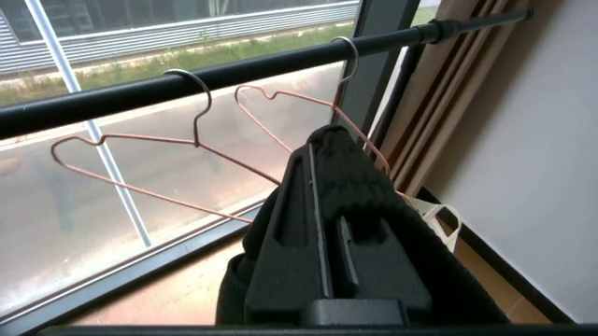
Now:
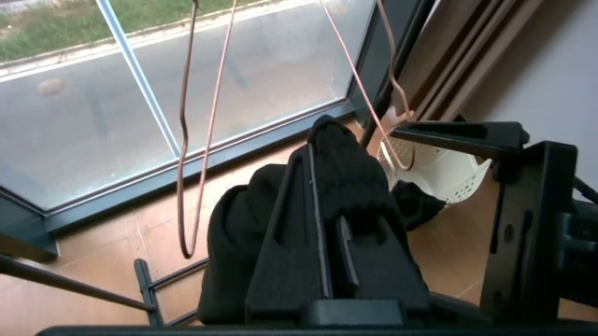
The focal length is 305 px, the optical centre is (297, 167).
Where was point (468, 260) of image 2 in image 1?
out of view
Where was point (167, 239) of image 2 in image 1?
out of view
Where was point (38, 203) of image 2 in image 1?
out of view
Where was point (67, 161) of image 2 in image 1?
[23, 262]
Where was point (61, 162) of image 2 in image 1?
[14, 265]
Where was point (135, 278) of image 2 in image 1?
out of view
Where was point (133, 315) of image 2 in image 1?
out of view
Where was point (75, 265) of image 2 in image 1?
out of view
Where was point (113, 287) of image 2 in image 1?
out of view
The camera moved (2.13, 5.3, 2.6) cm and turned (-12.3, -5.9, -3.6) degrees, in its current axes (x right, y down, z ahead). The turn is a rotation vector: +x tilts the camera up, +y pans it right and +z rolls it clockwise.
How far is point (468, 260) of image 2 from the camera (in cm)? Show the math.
Match in image 1: out of view, so can't triangulate
Estimated depth ≈ 118.2 cm
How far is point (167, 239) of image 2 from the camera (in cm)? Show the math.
Match in image 1: out of view, so can't triangulate
Estimated depth ≈ 110.2 cm
